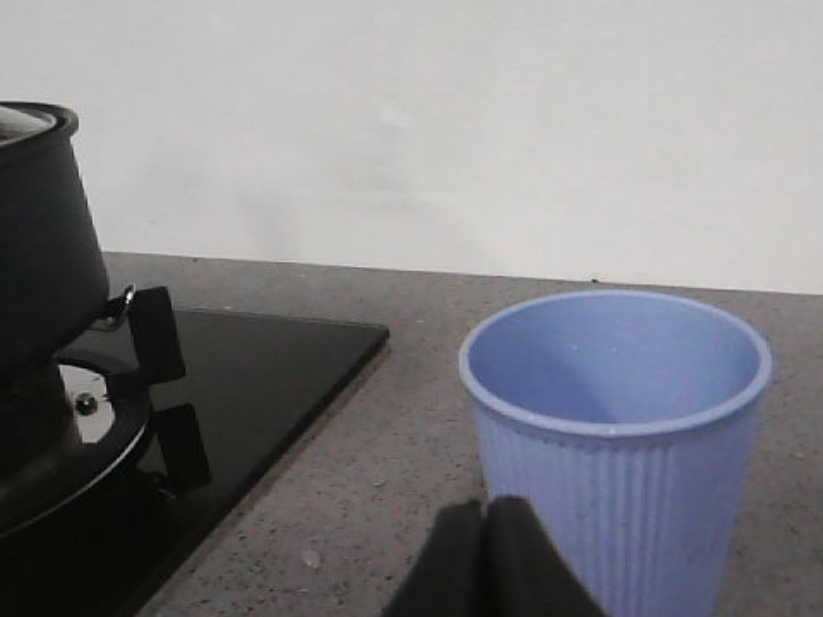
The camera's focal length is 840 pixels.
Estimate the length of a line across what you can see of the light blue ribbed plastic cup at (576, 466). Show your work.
Actual span ~ 6.8 cm
Opposite edges: (479, 443), (737, 505)
Span in the image = sqrt((737 - 479)**2 + (505 - 443)**2) = 265 px
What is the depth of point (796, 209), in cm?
49.2
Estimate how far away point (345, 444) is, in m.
0.390
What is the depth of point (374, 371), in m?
0.454
